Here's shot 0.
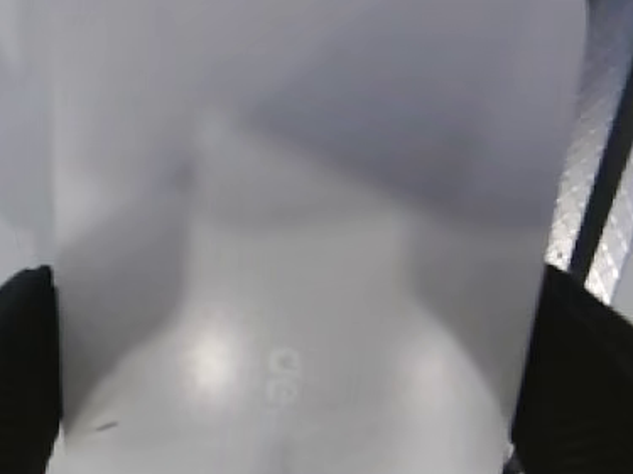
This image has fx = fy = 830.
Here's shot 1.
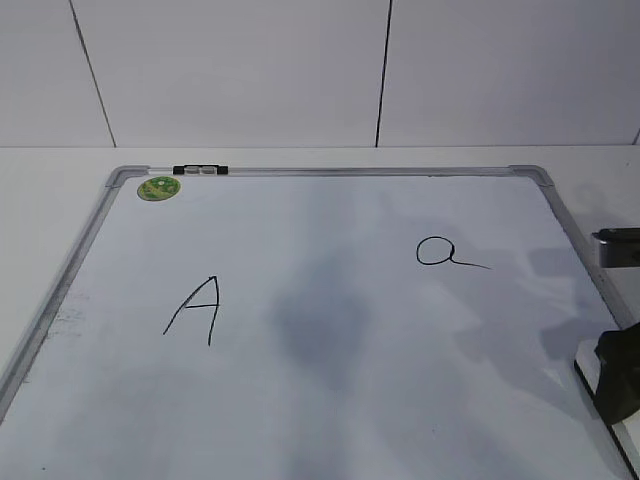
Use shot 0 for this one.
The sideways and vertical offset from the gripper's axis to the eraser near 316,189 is 4 mm to the right and 27 mm up.
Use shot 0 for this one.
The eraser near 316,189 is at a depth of 100 mm.
